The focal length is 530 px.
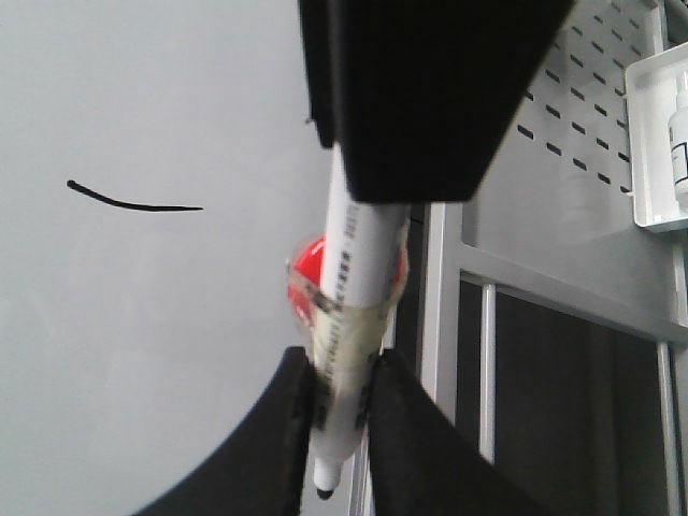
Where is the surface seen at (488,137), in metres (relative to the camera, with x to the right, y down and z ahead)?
(0.021, -0.015, 0.079)

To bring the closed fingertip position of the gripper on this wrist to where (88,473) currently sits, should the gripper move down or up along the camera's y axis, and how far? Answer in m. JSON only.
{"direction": "down", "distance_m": 0.062}

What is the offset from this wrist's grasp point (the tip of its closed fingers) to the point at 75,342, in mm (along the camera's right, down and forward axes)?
(-111, 11, 106)

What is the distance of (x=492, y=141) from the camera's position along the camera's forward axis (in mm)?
80

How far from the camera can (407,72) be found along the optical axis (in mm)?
70

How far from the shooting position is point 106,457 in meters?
0.22

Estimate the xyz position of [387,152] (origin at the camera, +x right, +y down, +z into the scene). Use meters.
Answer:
(0.006, -0.012, 0.078)

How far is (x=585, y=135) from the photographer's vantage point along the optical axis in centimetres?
53.6

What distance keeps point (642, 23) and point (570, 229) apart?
378mm

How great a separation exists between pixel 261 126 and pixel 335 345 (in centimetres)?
21.4

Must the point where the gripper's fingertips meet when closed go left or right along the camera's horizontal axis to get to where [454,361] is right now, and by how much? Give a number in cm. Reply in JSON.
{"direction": "right", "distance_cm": 7.2}

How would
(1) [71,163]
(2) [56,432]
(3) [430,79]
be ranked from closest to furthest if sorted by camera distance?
(3) [430,79] < (2) [56,432] < (1) [71,163]

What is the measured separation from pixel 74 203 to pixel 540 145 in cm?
39.1

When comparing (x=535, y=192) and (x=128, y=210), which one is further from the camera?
(x=535, y=192)

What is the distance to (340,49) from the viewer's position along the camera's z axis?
6.7 cm

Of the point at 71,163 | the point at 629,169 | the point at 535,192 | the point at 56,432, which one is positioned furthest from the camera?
the point at 629,169

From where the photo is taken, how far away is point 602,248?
1.669 feet

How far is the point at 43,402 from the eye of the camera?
21.2 centimetres

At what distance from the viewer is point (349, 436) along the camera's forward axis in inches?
4.69

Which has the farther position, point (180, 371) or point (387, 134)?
point (180, 371)

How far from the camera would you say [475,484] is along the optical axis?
0.07 m

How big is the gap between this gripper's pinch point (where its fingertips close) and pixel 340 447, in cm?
1.5

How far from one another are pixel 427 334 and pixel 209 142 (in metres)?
0.18

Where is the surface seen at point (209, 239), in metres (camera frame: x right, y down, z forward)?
(-0.068, 0.001, 0.265)

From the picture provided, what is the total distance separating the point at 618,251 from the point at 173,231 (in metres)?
0.45

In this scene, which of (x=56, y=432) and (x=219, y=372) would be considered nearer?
(x=56, y=432)

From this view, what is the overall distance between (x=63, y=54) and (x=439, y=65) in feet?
0.75
